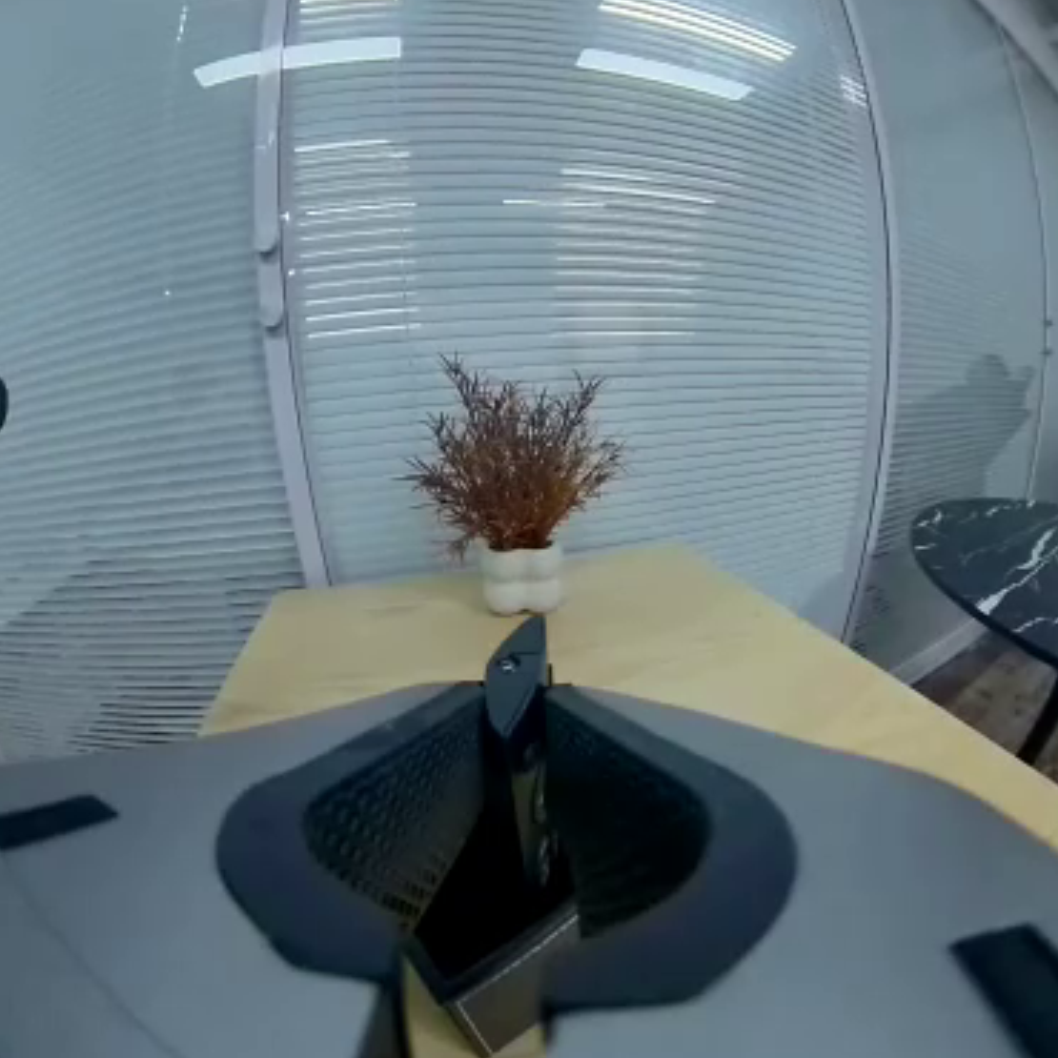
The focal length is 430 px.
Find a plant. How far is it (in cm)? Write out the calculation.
Location: (518, 458)
Endpoints: (437, 454), (613, 477)
Size in the image = √((613 − 437)² + (477 − 454)²) = 177 px
Physical size ≈ 19.3 cm
Distance from the camera = focal length × physical size ÷ size in the image = 430 × 19.3 ÷ 177 = 46.9 cm
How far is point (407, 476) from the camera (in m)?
0.589
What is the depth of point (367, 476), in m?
0.580
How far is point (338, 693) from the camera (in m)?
0.357
